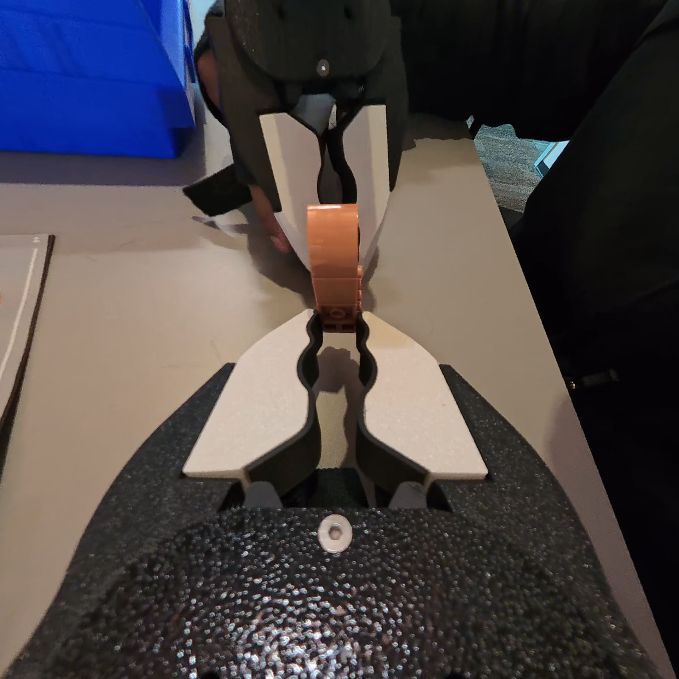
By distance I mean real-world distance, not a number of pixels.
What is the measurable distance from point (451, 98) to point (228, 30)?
0.873ft

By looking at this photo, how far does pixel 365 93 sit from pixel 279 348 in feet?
0.447

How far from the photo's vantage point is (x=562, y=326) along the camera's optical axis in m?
0.215

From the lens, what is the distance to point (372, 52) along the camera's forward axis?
13.2cm

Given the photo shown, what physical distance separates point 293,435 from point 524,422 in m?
0.172

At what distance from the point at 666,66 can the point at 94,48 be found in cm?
33.7

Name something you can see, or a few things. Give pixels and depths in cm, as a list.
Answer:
- orange brick assembly (333, 257): 9.1 cm
- grey table (147, 330): 16.0 cm
- blue bin (84, 73): 16.2 cm

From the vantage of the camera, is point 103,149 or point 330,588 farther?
point 103,149

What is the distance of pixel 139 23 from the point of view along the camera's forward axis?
5.81 inches

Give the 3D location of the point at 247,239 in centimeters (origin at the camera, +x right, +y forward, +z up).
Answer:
(-6.5, 20.1, 7.0)

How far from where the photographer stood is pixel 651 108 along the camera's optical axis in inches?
7.04

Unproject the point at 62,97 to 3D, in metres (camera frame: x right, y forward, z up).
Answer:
(-0.166, 0.171, 0.145)

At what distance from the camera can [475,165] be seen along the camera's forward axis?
0.984 feet

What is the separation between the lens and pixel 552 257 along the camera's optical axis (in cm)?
22.8

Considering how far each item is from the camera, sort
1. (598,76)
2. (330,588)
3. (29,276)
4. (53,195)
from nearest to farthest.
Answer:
(330,588)
(29,276)
(53,195)
(598,76)

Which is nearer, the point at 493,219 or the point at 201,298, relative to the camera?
the point at 201,298

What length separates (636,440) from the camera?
0.166 m

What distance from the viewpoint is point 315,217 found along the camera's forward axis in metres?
0.088
